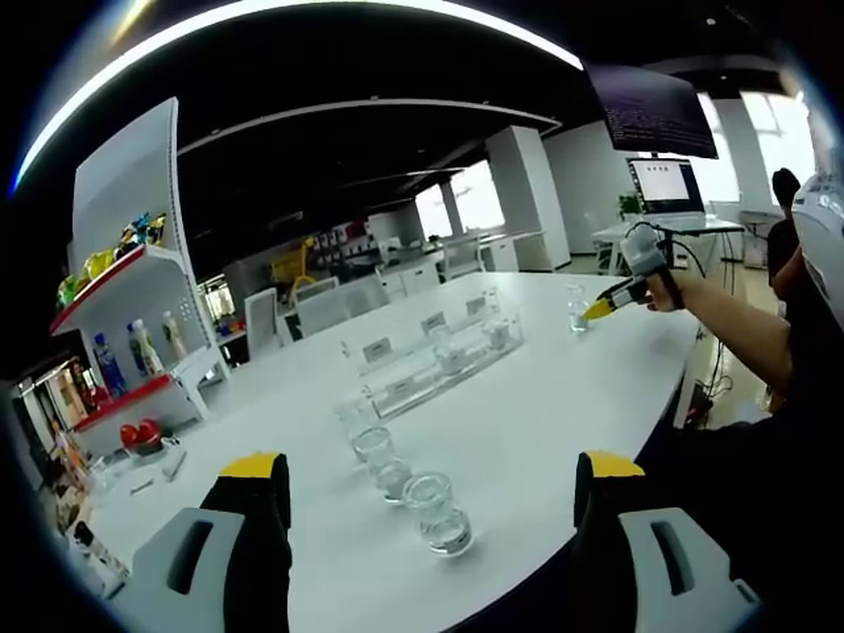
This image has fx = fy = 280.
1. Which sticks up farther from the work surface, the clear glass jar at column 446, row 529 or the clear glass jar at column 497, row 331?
clear glass jar at column 446, row 529
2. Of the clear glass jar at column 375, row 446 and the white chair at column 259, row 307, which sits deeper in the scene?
white chair
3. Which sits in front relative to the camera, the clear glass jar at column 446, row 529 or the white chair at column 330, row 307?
clear glass jar
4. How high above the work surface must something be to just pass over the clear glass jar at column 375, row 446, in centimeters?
8.9
